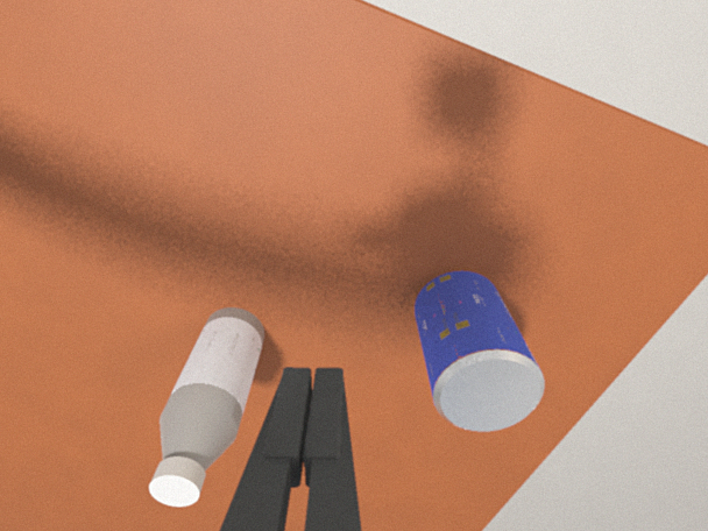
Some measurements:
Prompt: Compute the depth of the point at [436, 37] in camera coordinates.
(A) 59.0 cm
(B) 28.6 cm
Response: (B) 28.6 cm

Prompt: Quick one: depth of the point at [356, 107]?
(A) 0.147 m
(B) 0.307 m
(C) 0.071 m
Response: (B) 0.307 m

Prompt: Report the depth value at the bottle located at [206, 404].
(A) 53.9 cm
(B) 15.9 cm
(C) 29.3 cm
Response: (C) 29.3 cm

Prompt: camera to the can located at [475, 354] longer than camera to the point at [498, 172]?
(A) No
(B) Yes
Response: (A) No

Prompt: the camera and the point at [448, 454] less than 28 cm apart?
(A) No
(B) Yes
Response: (A) No

